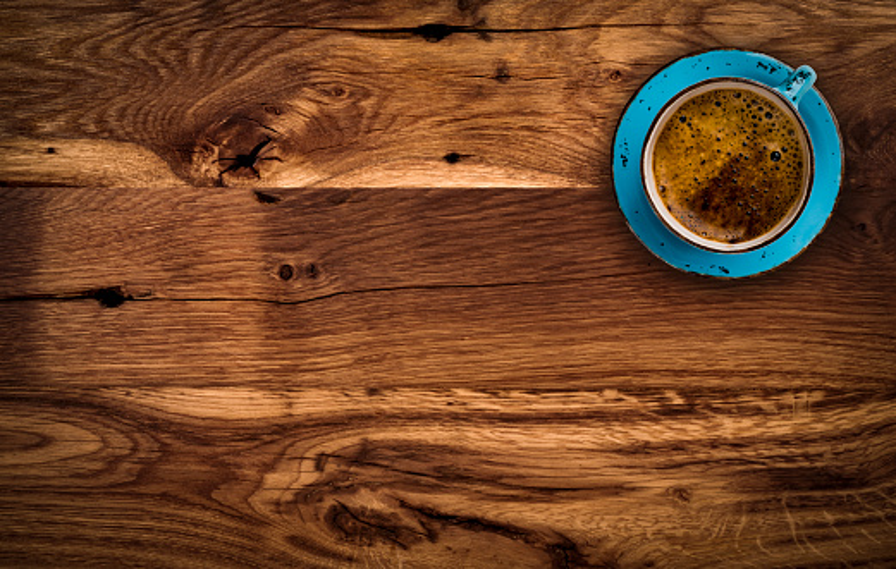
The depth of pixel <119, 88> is 0.515 meters.
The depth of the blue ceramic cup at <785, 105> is 0.466 meters.
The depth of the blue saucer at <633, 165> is 0.485 meters.
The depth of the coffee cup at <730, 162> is 0.478 meters.
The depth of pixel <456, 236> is 0.505 meters.
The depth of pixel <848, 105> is 0.503 meters.
